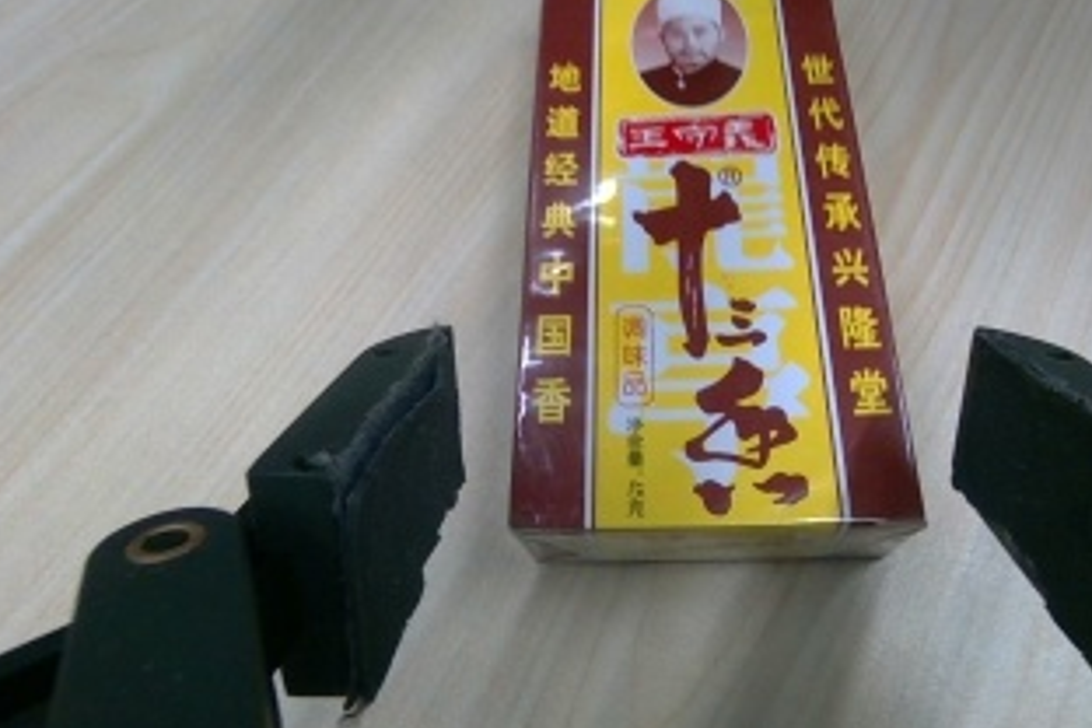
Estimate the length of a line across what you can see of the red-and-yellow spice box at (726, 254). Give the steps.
Real size ≈ 5.7 cm
Edges: (526, 257), (876, 252)
Size in pixels = √((876 − 526)² + (257 − 252)²) = 350 px
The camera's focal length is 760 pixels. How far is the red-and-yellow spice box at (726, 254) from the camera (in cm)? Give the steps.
Distance = focal length × real size ÷ size in pixels = 760 × 5.7 ÷ 350 = 12.4 cm
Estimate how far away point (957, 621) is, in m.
0.122
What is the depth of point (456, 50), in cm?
18.1
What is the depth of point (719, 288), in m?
0.122
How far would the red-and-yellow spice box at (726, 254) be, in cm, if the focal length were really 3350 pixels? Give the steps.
Distance = focal length × real size ÷ size in pixels = 3350 × 5.7 ÷ 350 = 54.6 cm
